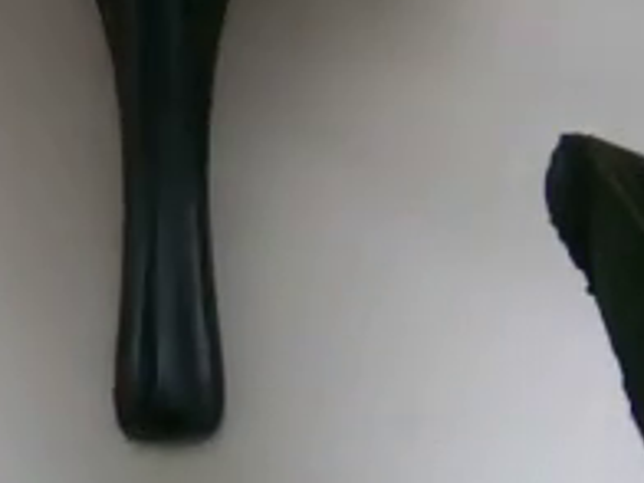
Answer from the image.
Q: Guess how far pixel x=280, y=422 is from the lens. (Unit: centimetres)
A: 23.5 cm
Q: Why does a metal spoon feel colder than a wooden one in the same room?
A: Metal conducts heat away from your hand faster than wood does.
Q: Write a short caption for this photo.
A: Glossy black handle over a pale surface
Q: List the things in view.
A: A black handle, a dark tapered piece at the right edge, a pale plain surface
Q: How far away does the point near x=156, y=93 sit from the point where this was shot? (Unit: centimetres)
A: 20.9 cm
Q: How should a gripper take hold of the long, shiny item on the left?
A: Close on its two long sides
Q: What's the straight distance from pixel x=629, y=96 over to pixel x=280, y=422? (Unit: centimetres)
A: 9.6 cm
